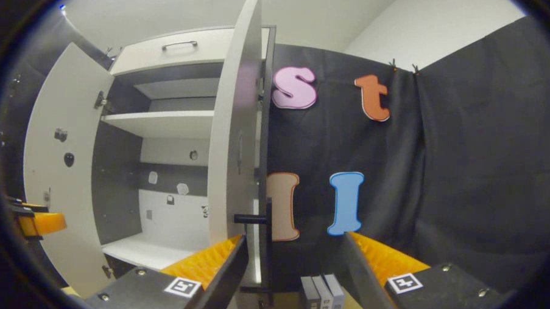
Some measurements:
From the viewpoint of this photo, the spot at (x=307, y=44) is 1.763 m away.
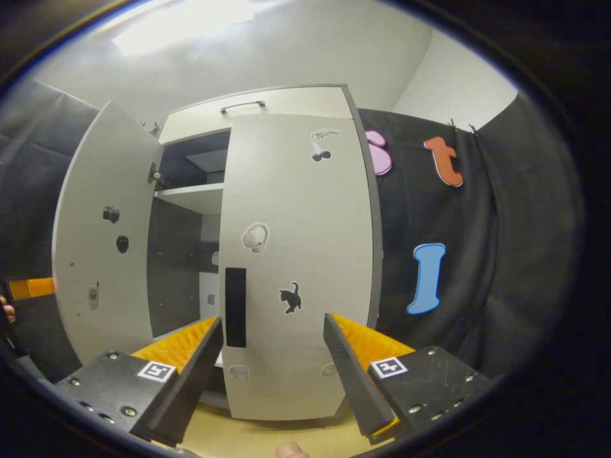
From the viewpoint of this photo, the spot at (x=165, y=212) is 0.446 m away.
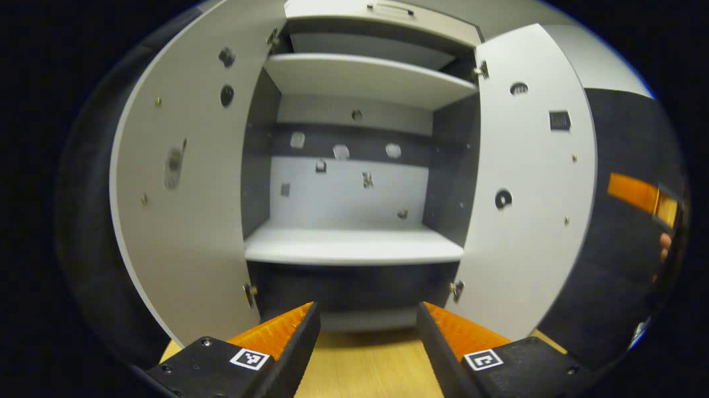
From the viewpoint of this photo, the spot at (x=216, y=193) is 0.249 m away.
